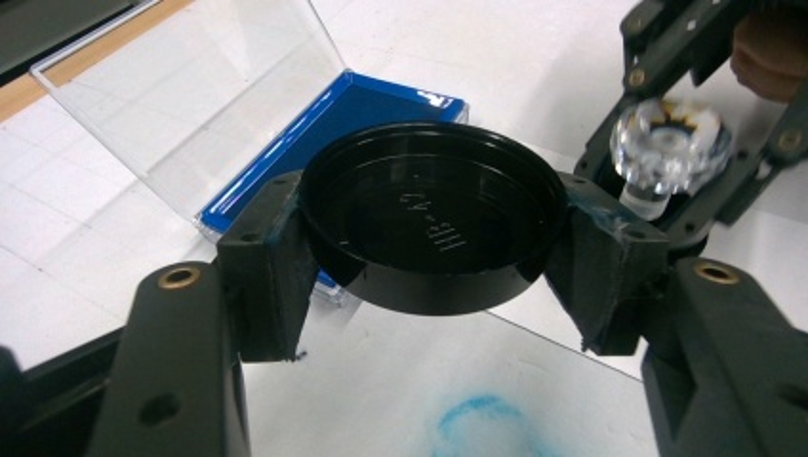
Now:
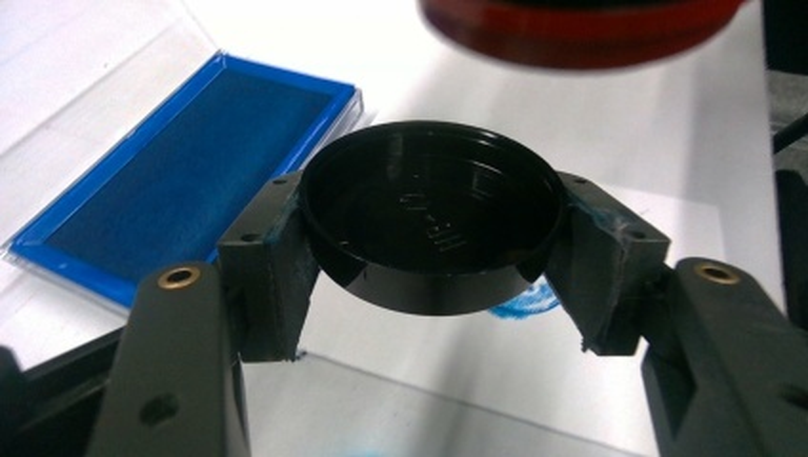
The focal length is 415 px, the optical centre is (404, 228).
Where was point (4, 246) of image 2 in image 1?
[197, 216]
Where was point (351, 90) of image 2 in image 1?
[460, 104]
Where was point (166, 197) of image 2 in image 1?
hidden
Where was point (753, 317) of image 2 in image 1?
on the gripper
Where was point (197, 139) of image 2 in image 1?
hidden
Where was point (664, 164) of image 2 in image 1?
hidden
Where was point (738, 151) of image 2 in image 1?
out of view
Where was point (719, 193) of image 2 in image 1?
[803, 204]
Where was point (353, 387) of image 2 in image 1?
[471, 344]
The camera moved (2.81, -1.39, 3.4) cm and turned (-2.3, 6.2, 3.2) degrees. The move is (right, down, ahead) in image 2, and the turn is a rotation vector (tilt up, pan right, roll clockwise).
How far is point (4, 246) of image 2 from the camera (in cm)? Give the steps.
Match in image 1: (197, 216)
Lens distortion: small
Corrected for the turn = (197, 216) rotated by (2.3, -6.2, -3.2) degrees = (136, 212)
Parallax in x = 136 − 4 = 132 px
Pixels from centre = 136 − 404 = -268 px
Depth = (focal length × move right − pixels from centre × move ahead) ÷ parallax = (415 × 2.81 − (-268) × 3.4) ÷ 132 = (1166.15 − (-911.2)) ÷ 132 = 2077.35 ÷ 132 = 15.7 cm
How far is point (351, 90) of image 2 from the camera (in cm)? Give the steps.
Match in image 1: (460, 104)
Lens distortion: small
Corrected for the turn = (460, 104) rotated by (2.3, -6.2, -3.2) degrees = (408, 85)
Parallax in x = 408 − 351 = 57 px
Pixels from centre = 408 − 404 = 4 px
Depth = (focal length × move right − pixels from centre × move ahead) ÷ parallax = (415 × 2.81 − 4 × 3.4) ÷ 57 = (1166.15 − 13.6) ÷ 57 = 1152.55 ÷ 57 = 20.2 cm
